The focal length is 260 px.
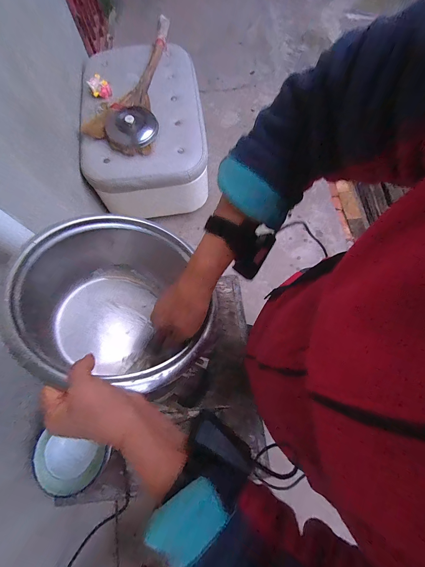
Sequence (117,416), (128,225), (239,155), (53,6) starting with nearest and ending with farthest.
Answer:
(117,416) → (239,155) → (128,225) → (53,6)

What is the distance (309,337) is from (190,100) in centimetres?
147.0

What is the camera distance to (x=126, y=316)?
0.479m

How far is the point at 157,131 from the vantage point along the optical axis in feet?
4.030

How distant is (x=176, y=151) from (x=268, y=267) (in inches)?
29.56

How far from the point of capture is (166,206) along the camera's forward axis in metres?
1.451

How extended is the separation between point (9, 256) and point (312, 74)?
0.716m

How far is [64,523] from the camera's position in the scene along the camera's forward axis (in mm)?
714

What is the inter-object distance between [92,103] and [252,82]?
109.5 cm

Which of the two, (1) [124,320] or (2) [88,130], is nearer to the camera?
(1) [124,320]

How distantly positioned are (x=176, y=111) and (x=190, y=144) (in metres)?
0.217

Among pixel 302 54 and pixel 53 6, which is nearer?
pixel 53 6

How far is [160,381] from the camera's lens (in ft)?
1.045

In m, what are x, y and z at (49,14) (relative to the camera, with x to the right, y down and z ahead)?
(-0.702, -1.155, 1.123)

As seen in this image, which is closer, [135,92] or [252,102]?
[135,92]

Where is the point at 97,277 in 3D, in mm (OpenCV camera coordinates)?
(-216, -11, 493)

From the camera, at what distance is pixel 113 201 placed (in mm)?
1336

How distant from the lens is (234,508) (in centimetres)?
23.3

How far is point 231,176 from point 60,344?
36.3 centimetres

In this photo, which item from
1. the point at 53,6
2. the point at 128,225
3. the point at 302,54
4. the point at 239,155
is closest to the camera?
the point at 239,155

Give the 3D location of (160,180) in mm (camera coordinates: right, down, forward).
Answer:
(-235, -470, 1190)

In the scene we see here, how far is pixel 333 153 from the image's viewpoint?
24.7 centimetres

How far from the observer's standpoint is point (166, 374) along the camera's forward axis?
0.326 metres
